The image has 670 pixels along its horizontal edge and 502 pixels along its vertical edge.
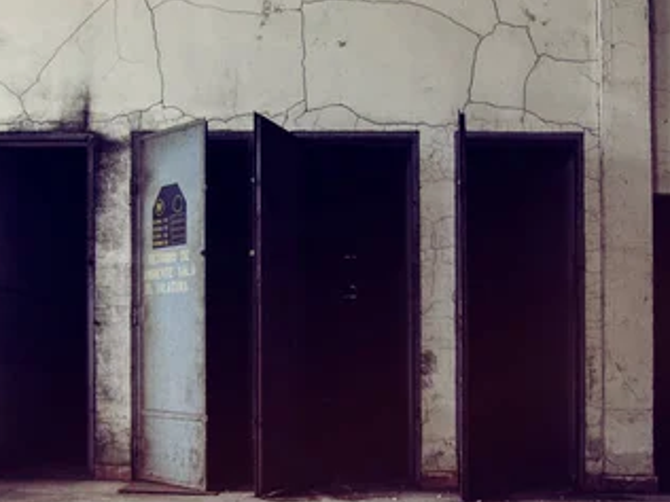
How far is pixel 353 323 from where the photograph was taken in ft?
25.0

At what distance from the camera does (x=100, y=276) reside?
22.3 feet

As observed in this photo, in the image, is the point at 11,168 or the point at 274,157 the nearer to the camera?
the point at 274,157

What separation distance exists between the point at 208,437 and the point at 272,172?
70.9 inches

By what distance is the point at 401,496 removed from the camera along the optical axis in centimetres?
618

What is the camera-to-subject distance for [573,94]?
671 centimetres

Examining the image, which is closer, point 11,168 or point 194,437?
point 194,437

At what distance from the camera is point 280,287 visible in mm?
6306

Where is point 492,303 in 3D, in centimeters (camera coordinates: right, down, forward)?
(127, 43, 755)

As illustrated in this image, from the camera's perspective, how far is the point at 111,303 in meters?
6.78

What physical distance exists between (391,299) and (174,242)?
203 centimetres

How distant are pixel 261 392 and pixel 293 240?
1.11 meters

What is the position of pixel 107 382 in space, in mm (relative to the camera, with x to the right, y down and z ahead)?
(-1628, 940, 6735)

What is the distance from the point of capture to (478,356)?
24.6 ft

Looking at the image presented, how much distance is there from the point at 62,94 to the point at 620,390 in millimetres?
4497

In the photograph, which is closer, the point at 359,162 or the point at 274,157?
the point at 274,157

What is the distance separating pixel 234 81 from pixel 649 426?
3.81 metres

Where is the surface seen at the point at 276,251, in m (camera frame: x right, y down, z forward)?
(-0.39, 0.00, 6.26)

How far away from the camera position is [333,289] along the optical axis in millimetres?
7523

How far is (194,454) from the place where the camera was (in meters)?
6.24

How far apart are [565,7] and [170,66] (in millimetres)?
2876
